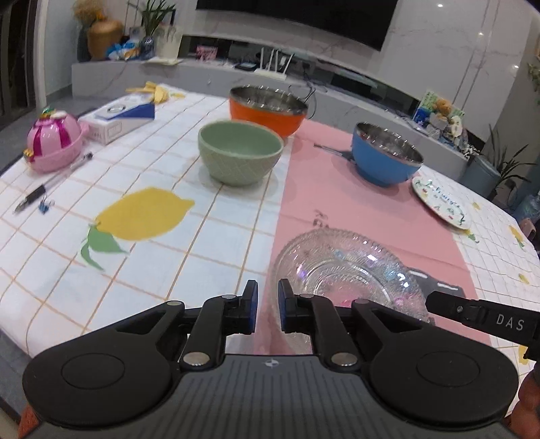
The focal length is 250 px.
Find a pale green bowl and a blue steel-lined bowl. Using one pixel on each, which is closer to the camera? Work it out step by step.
Pale green bowl: at (242, 159), depth: about 23.6 cm
Blue steel-lined bowl: at (387, 160), depth: about 32.5 cm
Comparison: 23.6 < 32.5
Closer: pale green bowl
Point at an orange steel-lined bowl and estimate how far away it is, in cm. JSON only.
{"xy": [278, 110], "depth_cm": 32.0}
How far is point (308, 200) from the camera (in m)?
0.30
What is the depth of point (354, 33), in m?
1.12
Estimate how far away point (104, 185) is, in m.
0.24
